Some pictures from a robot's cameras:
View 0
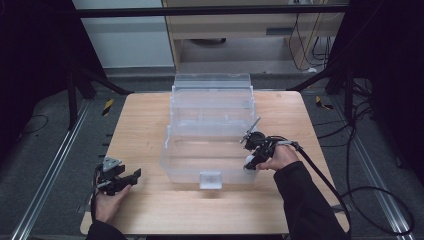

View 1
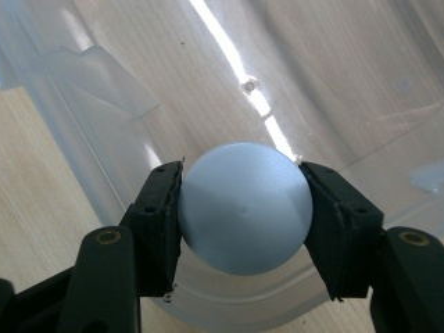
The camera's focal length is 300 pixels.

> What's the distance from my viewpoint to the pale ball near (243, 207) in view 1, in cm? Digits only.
8.3
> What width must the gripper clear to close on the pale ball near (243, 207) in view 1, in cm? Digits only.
3.8
